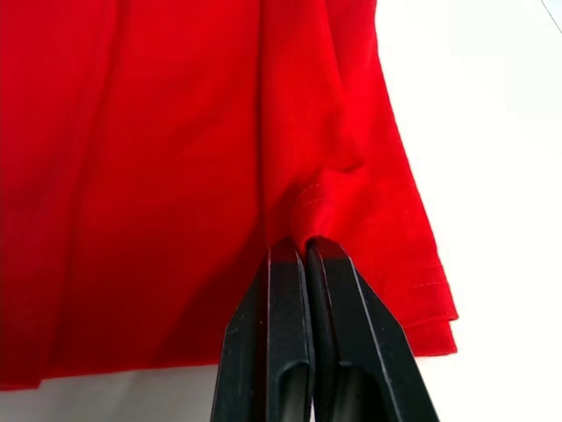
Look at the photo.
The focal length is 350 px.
1. Tell me which of the surface at (17, 326) and the surface at (363, 73) is more distant from the lens.
Of the two, the surface at (17, 326) and the surface at (363, 73), the farther is the surface at (363, 73).
2. Tell me which of the surface at (251, 178) and the surface at (130, 58) is more distant from the lens.
Of the two, the surface at (251, 178) and the surface at (130, 58), the farther is the surface at (130, 58).
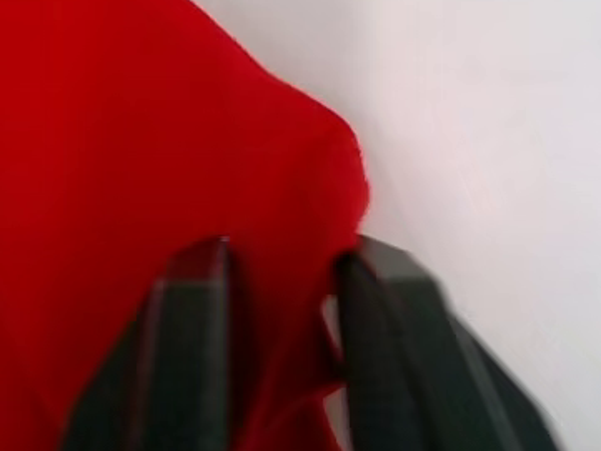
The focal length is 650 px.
3. Tell me which of the surface at (315, 406) and the surface at (395, 87) is more distant from the lens.
Of the two, the surface at (315, 406) and the surface at (395, 87), the farther is the surface at (395, 87).
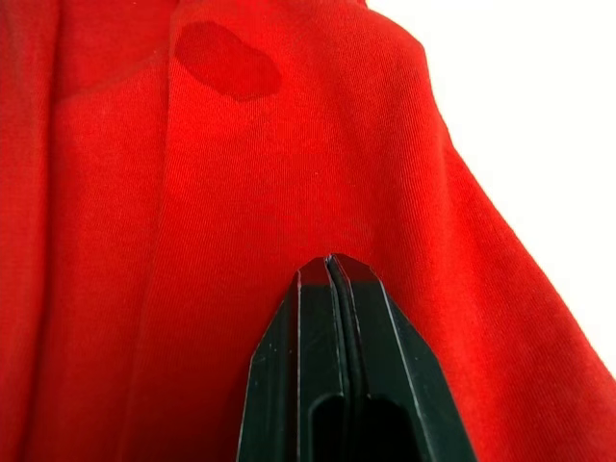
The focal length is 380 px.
4. Tell me which of the surface at (592, 418) and the surface at (226, 104) is more distant from the lens.
Of the two, the surface at (592, 418) and the surface at (226, 104), the farther is the surface at (226, 104).
